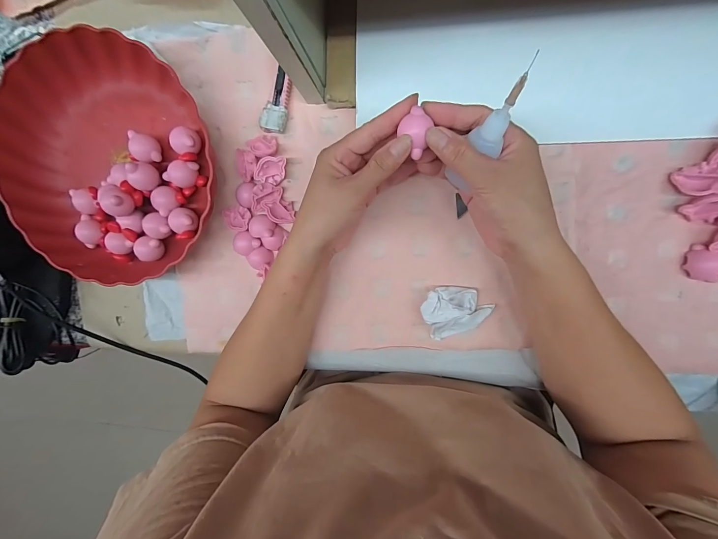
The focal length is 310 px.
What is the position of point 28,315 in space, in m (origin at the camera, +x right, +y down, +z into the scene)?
(-0.424, 0.060, 0.399)

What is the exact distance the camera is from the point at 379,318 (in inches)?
13.20

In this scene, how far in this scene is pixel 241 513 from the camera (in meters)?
0.19

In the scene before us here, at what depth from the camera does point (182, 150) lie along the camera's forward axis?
32.4cm

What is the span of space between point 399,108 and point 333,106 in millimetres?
103

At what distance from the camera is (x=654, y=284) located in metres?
0.29

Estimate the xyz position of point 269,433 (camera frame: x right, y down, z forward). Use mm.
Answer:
(-75, 137, 261)

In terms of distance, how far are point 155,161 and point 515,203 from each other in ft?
1.18

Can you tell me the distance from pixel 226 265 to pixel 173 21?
0.28 m

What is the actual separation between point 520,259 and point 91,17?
555 millimetres

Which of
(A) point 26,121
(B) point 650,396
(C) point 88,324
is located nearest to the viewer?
(B) point 650,396

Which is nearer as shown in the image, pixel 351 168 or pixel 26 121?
pixel 351 168

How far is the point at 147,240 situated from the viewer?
346mm

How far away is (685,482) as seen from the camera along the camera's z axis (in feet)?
0.74

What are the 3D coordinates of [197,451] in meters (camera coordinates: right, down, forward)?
(-0.128, 0.144, 0.246)

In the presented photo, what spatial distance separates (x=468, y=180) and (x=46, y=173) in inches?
18.25

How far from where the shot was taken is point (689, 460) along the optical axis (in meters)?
0.23

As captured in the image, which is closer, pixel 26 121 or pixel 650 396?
pixel 650 396

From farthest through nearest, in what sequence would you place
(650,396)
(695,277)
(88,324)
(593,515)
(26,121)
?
(88,324)
(26,121)
(695,277)
(650,396)
(593,515)

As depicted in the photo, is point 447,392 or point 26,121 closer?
point 447,392

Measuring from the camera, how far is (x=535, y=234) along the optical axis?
0.23m

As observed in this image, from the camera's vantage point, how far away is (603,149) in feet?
0.97

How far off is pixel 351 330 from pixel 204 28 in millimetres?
362
